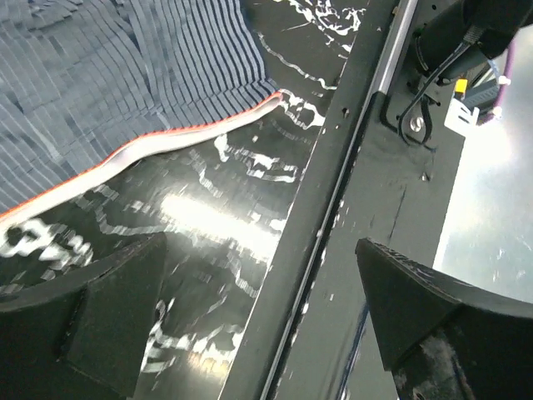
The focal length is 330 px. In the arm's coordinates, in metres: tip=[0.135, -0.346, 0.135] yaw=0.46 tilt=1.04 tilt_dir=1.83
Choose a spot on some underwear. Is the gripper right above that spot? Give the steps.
Underwear: at (112, 83)
Going straight down, the gripper lands at: (217, 246)
Offset right in the image ≈ -0.086 m
Offset up in the image ≈ 0.123 m
Image right, in the arm's axes = (cos(yaw), sin(yaw)) = (cos(0.46), sin(0.46)) = (0.896, 0.444)
Image up, in the arm's axes = (-sin(yaw), cos(yaw)) = (-0.444, 0.896)
Move = offset right × image right + offset up × image up = -0.086 × (0.896, 0.444) + 0.123 × (-0.444, 0.896) = (-0.132, 0.072) m
New position = tip + move = (0.135, -0.346) + (-0.132, 0.072) = (0.003, -0.274) m
Length of the move = √((-0.132)² + 0.072²) = 0.150 m
Lined up (within 0.02 m)? 0.150 ≥ 0.02, so no
